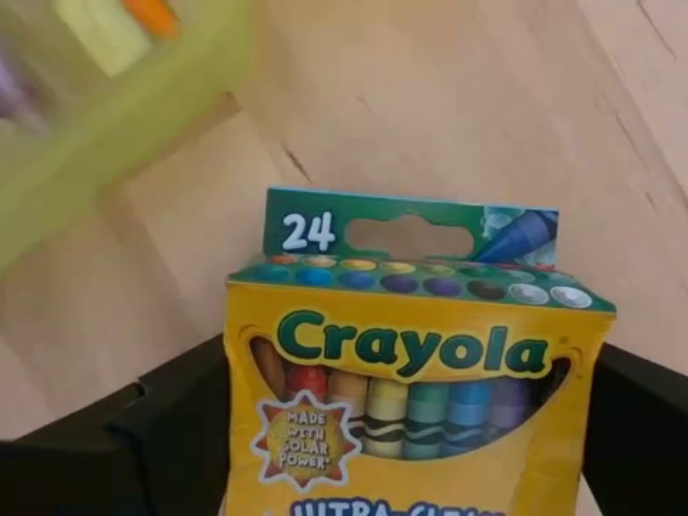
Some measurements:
What margin of depth does the spot at (x=551, y=175) have over the spot at (x=493, y=476) in m? Answer in JSON.
Answer: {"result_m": 0.043}
Figure out whether the spot at (x=406, y=248) or the spot at (x=413, y=376) is nearer the camera. Answer in JSON.
Answer: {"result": "spot at (x=413, y=376)"}
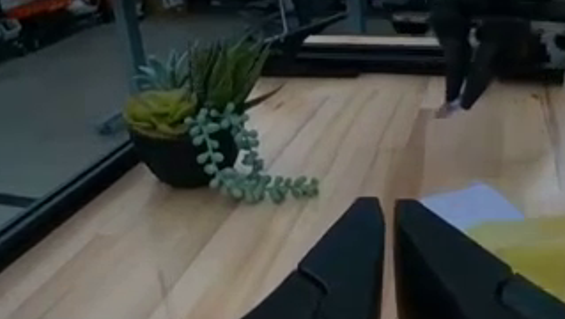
What margin of depth does the spot at (x=4, y=139) have over the spot at (x=222, y=263) in m? Answer in JSON.
Answer: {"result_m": 2.391}
Figure out whether the spot at (x=284, y=103) or the spot at (x=20, y=29) is nearer the camera. Answer in JSON.
Answer: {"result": "spot at (x=284, y=103)"}
